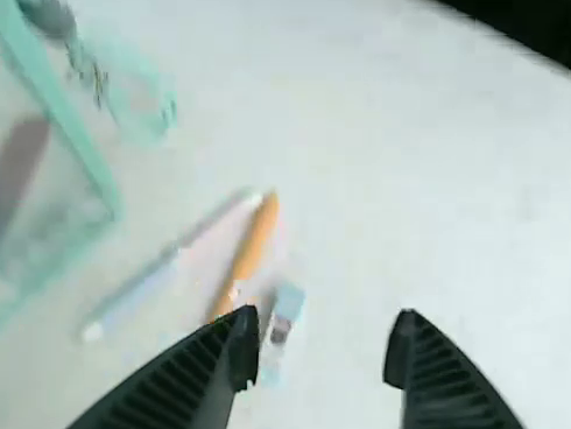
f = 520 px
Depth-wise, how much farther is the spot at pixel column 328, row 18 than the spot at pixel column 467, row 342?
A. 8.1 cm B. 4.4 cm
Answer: A
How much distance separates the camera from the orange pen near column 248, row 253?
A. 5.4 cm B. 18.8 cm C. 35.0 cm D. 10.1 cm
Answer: C
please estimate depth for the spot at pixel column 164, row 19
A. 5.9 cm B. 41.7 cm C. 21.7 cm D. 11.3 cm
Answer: B
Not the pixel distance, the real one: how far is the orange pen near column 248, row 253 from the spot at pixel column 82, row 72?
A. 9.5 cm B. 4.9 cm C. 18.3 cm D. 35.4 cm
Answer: C
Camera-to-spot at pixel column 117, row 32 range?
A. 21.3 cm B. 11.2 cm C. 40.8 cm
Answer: C
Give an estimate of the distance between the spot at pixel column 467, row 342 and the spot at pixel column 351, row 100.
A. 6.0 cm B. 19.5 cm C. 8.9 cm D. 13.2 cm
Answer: B
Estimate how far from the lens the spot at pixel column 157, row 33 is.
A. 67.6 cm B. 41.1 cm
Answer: B
